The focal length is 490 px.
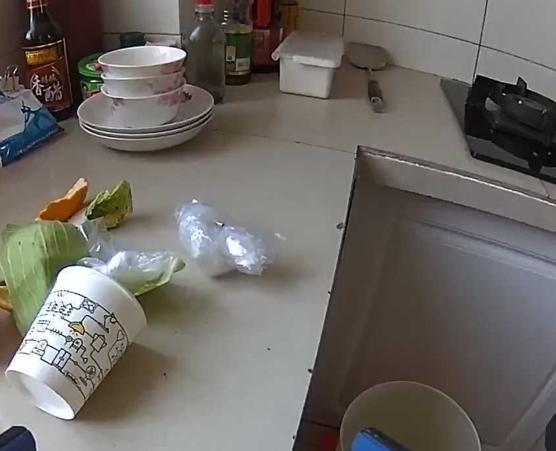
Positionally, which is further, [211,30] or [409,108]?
[409,108]

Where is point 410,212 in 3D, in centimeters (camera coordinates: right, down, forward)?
(21.4, -2.6, 77.0)

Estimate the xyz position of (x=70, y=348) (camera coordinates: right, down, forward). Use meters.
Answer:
(-0.123, 0.071, 0.265)

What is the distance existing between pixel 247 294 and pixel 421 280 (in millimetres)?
519

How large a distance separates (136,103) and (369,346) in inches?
25.55

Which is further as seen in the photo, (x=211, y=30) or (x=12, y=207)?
(x=211, y=30)

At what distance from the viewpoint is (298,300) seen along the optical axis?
0.400 meters

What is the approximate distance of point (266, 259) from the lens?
0.393m

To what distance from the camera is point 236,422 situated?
29.5cm

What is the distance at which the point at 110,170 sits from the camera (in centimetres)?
56.1

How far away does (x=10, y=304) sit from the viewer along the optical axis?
324mm

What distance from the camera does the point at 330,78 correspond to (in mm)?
809

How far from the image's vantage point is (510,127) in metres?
0.817

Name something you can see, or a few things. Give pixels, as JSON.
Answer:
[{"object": "dark glass vinegar bottle", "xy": [46, 55]}]

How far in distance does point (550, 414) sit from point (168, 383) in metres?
0.968

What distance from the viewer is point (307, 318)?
384 millimetres

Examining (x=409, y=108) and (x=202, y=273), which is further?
(x=409, y=108)

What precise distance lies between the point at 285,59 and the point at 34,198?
1.587 feet
